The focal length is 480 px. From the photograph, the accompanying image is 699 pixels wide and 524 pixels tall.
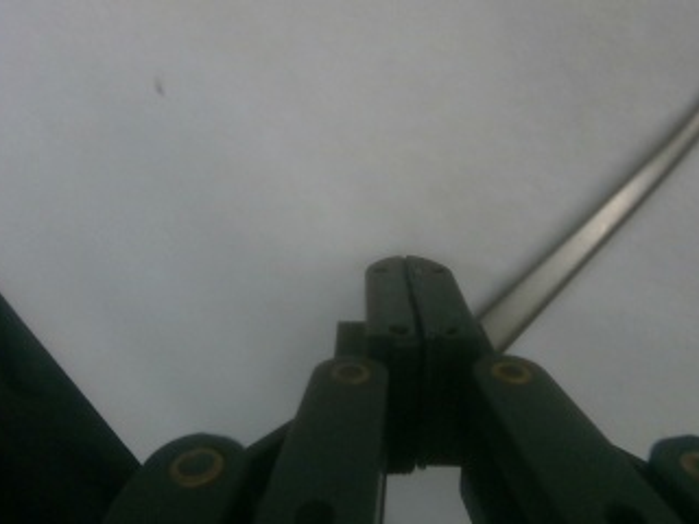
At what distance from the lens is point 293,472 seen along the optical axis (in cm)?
5.2

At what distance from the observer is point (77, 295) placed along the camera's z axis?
117 mm

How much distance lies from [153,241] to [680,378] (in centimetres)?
12.8

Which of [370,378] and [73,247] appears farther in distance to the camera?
[73,247]

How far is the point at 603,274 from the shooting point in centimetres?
10.6

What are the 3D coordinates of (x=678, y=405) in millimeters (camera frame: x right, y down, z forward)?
(76, 33, 107)

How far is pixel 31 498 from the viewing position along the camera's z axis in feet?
0.406

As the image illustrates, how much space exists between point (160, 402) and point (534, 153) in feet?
0.350

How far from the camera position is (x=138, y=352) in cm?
11.7

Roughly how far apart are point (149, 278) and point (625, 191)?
113 mm

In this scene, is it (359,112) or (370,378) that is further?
(359,112)

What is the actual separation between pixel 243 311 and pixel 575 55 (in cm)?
9.6

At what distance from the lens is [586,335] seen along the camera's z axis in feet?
0.354

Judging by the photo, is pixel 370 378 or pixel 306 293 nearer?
pixel 370 378

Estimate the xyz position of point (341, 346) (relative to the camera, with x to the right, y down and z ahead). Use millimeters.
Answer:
(-1, 15, 83)

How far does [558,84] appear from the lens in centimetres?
10.5

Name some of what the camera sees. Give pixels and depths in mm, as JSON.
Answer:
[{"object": "fork", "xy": [599, 234], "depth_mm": 106}]

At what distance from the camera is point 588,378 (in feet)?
0.356
